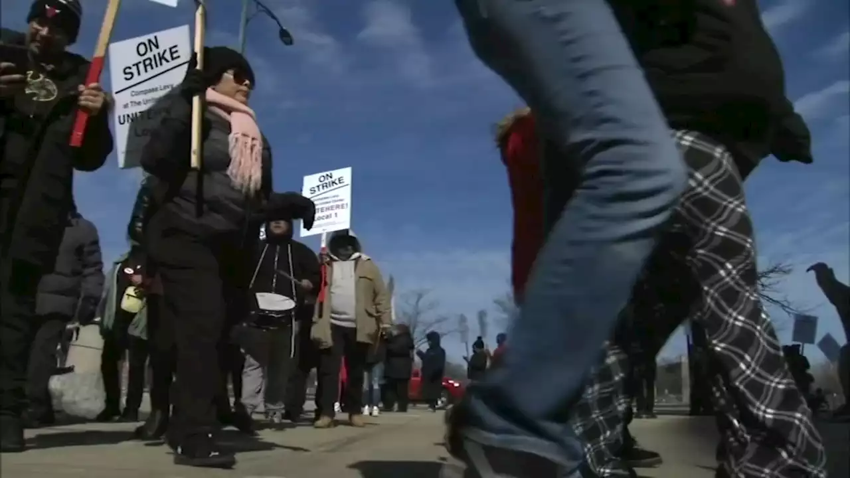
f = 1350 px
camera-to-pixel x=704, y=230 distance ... 4.48 m
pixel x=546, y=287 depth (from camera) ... 3.73 m
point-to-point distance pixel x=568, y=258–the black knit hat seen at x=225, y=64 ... 1.73 m
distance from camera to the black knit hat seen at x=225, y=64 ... 4.87 m
